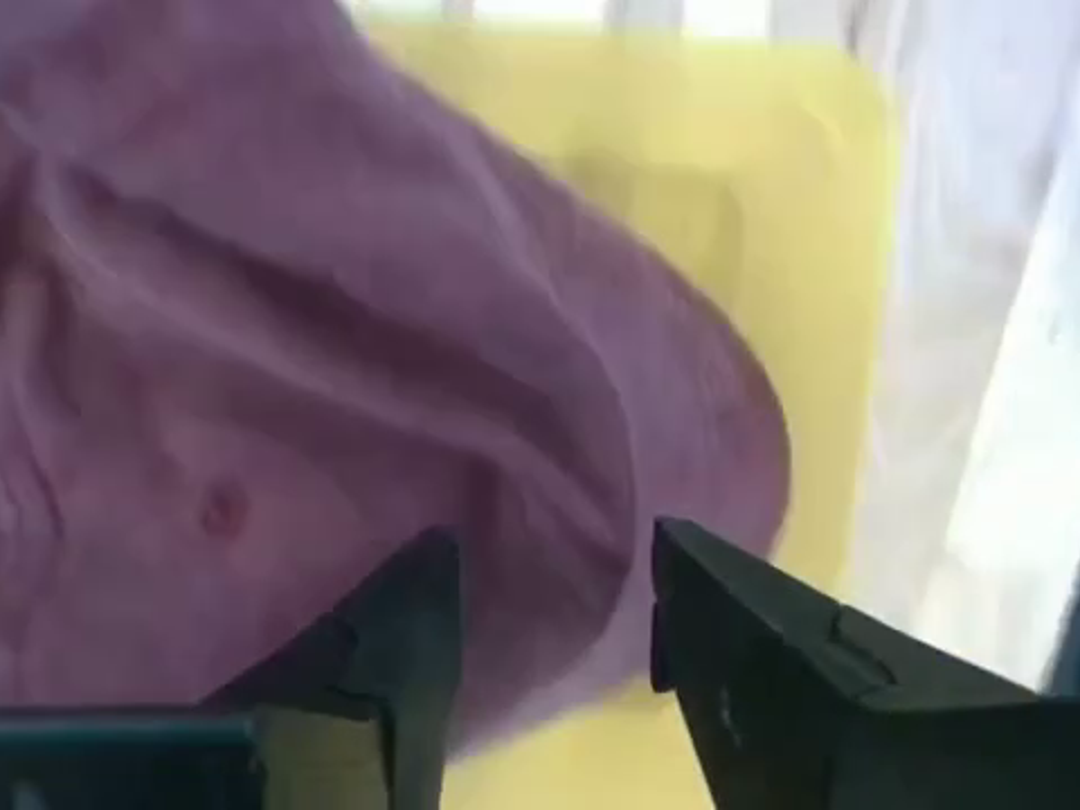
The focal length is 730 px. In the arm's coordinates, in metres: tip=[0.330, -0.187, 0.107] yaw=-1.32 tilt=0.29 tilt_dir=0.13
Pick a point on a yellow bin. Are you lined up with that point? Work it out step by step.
Yellow bin: pixel (725, 142)
Going straight down, the gripper lands at: (503, 453)
Error right in the image ≈ 0.067 m
Error up in the image ≈ 0.093 m
Image right, in the arm's axes = (cos(yaw), sin(yaw)) = (cos(-1.32), sin(-1.32)) = (0.248, -0.969)
Image up, in the arm's axes = (-sin(yaw), cos(yaw)) = (0.969, 0.248)
Move = error right × image right + error up × image up = 0.067 × (0.248, -0.969) + 0.093 × (0.969, 0.248) = (0.107, -0.042) m
Target = tip + move = (0.330, -0.187) + (0.107, -0.042) = (0.437, -0.229) m
Length of the move = √(0.107² + (-0.042)²) = 0.115 m
Lined up (within 0.02 m)? 0.115 ≥ 0.02, so no
